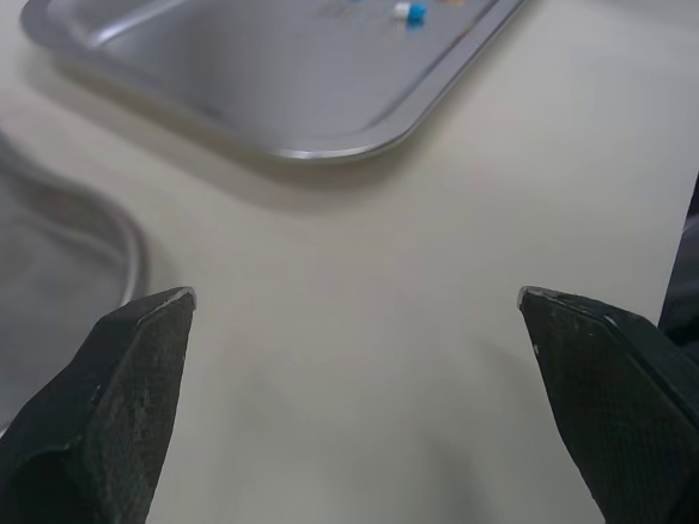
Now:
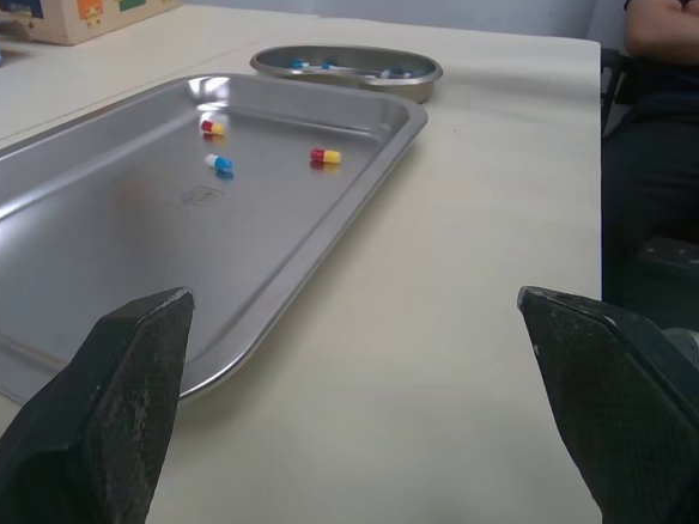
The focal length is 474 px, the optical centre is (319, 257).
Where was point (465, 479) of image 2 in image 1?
[549, 255]
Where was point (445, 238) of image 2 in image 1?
[562, 78]
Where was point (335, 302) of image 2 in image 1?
[455, 119]
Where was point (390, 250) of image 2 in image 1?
[508, 82]
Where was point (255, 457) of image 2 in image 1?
[388, 218]
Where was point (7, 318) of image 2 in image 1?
[183, 96]
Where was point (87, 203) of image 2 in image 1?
[230, 7]
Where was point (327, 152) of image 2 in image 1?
out of view
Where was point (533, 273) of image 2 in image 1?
[640, 120]
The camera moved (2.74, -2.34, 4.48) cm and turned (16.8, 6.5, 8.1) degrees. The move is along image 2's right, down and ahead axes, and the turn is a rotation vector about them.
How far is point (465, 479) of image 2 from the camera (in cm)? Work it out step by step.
Match in image 1: (549, 255)
Lens distortion: small
Corrected for the turn = (549, 255) rotated by (-16.8, -6.5, -8.1) degrees = (499, 365)
Parallax in y = 365 - 479 = -114 px
Pixels from centre = 365 - 257 = 108 px
Depth = (focal length × move down - pixels from centre × move ahead) / parallax = (474 × (-2.34) - 108 × 4.48) / (-114) = (-1109.16 - 483.84) / (-114) = -1593 / (-114) = 14.0 cm
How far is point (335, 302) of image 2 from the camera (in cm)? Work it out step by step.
Match in image 1: (455, 119)
Lens distortion: small
Corrected for the turn = (455, 119) rotated by (-16.8, -6.5, -8.1) degrees = (384, 250)
Parallax in y = 250 - 302 = -52 px
Pixels from centre = 250 - 257 = -7 px
Depth = (focal length × move down - pixels from centre × move ahead) / parallax = (474 × (-2.34) - (-7) × 4.48) / (-52) = (-1109.16 - (-31.36)) / (-52) = -1077.8 / (-52) = 20.7 cm
